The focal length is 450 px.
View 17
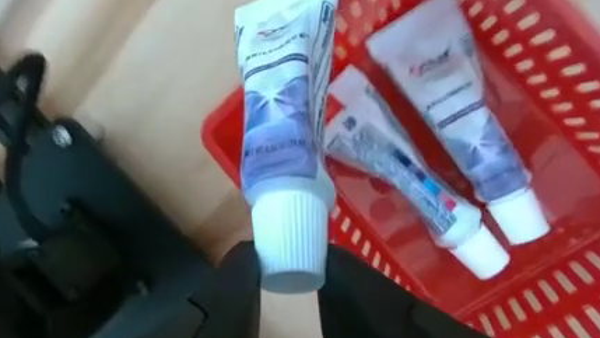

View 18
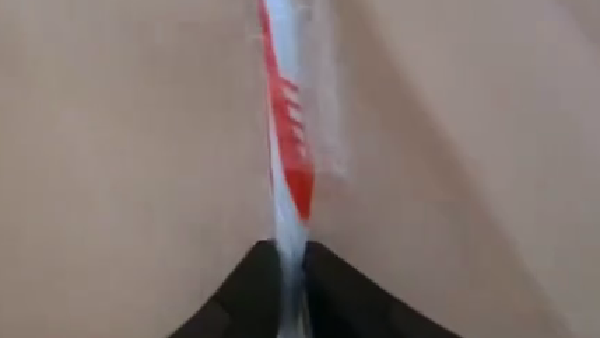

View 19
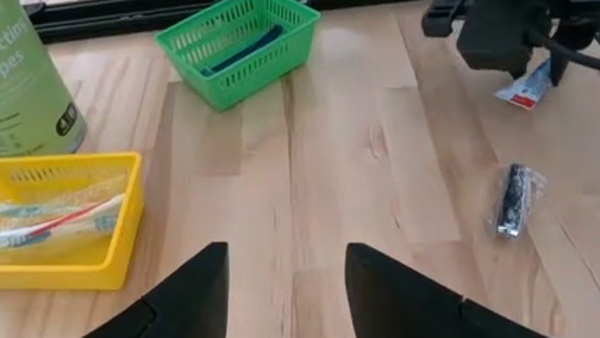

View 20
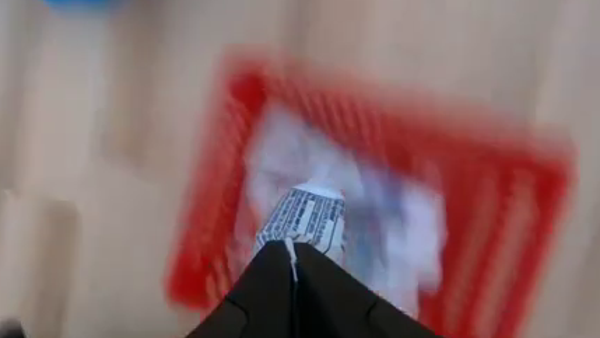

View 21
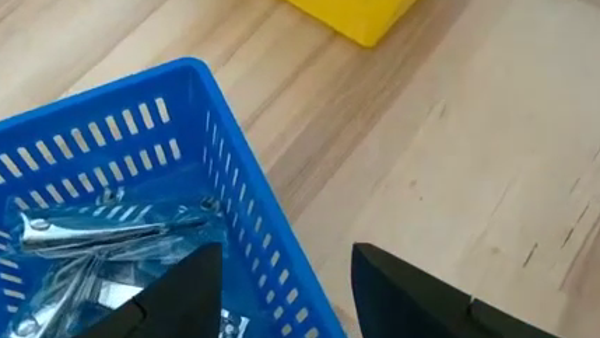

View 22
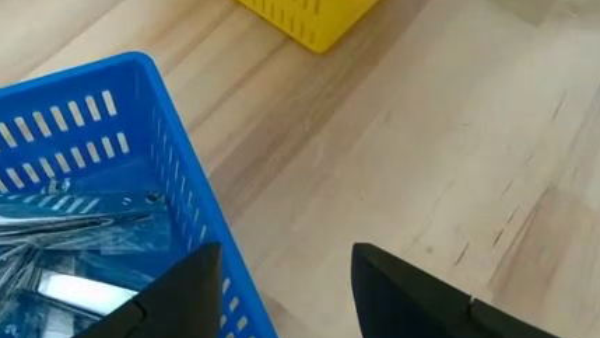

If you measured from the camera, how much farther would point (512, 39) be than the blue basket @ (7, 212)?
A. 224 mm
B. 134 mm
B. 134 mm
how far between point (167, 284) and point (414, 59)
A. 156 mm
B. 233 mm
B. 233 mm
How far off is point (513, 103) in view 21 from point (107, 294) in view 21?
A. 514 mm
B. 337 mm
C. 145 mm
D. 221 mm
D. 221 mm
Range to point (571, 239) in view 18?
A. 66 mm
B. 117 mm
B. 117 mm
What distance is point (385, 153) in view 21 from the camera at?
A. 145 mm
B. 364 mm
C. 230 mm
C. 230 mm
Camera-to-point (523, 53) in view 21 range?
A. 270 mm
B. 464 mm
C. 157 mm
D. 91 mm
A. 270 mm
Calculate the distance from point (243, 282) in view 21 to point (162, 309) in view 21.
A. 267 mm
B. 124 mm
B. 124 mm
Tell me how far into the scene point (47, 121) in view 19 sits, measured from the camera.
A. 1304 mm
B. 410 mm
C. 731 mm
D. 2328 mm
B. 410 mm
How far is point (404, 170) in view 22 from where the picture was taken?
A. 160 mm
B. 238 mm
B. 238 mm
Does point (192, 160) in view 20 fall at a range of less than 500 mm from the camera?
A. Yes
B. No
A. Yes
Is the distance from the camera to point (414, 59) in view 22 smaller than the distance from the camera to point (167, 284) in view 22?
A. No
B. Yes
A. No
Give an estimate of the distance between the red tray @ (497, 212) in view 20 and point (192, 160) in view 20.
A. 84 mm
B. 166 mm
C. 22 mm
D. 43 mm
B. 166 mm
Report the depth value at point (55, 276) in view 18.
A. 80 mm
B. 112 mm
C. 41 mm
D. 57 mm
B. 112 mm
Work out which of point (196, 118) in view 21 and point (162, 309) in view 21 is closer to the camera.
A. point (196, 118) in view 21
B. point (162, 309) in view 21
B. point (162, 309) in view 21
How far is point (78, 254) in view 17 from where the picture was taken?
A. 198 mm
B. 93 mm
A. 198 mm
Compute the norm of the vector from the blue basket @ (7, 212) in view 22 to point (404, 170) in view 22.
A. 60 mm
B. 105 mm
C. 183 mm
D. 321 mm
C. 183 mm
